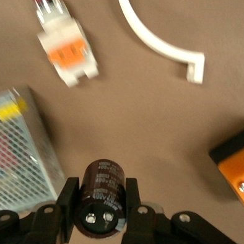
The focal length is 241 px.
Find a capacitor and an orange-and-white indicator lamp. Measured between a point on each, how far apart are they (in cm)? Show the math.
Capacitor: pixel (99, 197), depth ≈ 12.7 cm
Orange-and-white indicator lamp: pixel (66, 51), depth ≈ 20.8 cm
Offset across the image ≈ 10.3 cm
Depth offset = 20.8 − 12.7 = 8.1 cm
Straight-line distance = √(offset across the image² + depth offset²) = √(10.3² + 8.1²) = 13.1 cm
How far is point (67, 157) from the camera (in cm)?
26.3
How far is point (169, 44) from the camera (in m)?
0.23
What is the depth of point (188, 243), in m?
0.10
